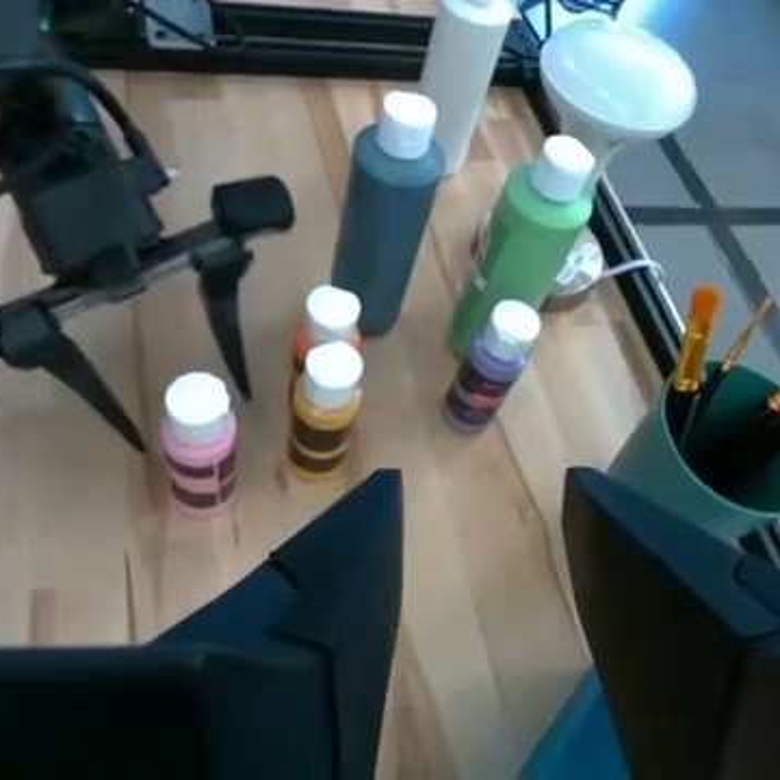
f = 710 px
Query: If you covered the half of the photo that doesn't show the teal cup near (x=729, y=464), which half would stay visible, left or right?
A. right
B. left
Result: A. right
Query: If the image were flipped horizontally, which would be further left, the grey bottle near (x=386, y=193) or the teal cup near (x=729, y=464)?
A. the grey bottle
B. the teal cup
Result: B. the teal cup
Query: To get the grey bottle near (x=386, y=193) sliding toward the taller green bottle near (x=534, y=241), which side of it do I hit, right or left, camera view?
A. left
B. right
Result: A. left
